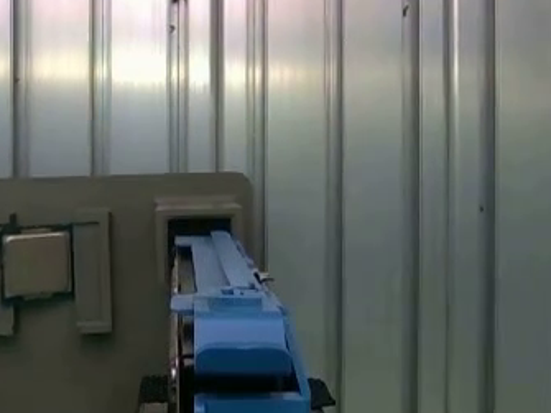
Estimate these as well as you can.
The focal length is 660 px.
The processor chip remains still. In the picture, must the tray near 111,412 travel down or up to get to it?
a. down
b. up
b. up
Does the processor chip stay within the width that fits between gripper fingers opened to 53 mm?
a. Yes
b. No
a. Yes
